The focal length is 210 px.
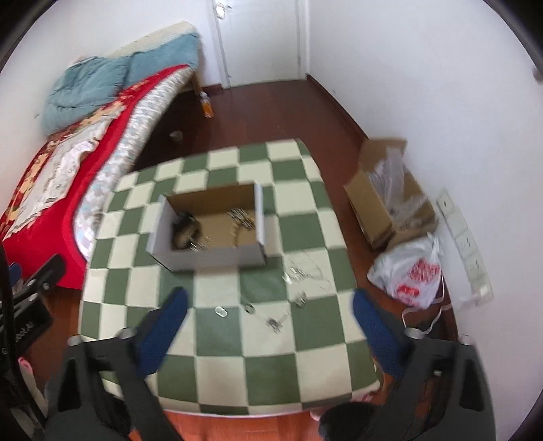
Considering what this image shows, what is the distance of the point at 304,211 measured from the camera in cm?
39.5

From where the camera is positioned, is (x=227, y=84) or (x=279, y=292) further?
(x=227, y=84)

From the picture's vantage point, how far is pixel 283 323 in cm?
29.1

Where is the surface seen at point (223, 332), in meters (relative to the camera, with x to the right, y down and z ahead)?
(-0.070, 0.156, 0.288)

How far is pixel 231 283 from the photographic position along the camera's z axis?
330 millimetres

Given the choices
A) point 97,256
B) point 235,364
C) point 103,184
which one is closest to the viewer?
point 235,364

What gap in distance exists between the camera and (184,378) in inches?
9.69

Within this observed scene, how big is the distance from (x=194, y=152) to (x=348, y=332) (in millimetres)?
1355

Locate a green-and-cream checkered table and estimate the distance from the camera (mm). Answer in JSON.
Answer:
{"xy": [272, 366], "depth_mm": 257}

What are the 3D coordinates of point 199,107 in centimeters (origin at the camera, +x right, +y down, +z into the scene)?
(-67.4, -118.3, 167.8)

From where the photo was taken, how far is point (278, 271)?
336 millimetres

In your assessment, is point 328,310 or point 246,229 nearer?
point 328,310

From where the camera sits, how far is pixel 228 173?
1.531 ft

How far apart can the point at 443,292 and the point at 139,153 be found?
1367mm

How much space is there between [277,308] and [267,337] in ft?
0.154

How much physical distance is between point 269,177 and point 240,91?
75.66 inches

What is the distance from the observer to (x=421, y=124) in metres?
0.616

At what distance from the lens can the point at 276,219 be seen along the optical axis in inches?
15.36

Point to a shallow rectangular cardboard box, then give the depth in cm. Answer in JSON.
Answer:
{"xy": [210, 256], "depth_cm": 30.6}
